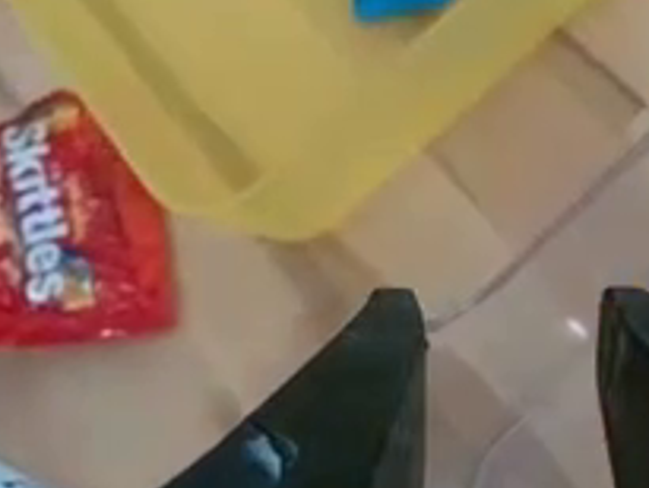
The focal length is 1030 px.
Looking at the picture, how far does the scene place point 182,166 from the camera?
0.308 m

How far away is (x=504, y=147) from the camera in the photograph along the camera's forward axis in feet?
0.981

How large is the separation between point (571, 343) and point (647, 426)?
0.196m

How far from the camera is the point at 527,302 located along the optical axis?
0.286 m

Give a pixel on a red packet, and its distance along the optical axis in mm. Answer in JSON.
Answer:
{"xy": [52, 251], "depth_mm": 317}

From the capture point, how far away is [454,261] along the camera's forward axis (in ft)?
0.968

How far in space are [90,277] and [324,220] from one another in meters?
0.072

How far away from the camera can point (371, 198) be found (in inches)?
12.11

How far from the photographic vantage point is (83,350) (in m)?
0.322

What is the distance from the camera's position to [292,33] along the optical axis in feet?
1.080

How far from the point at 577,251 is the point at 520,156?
0.109ft

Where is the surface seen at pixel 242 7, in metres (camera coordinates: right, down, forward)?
(-0.026, -0.077, 0.337)

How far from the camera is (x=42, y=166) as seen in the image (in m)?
0.323

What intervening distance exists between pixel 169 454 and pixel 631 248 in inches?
5.66

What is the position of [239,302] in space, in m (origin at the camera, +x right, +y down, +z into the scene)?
(-0.024, 0.017, 0.311)
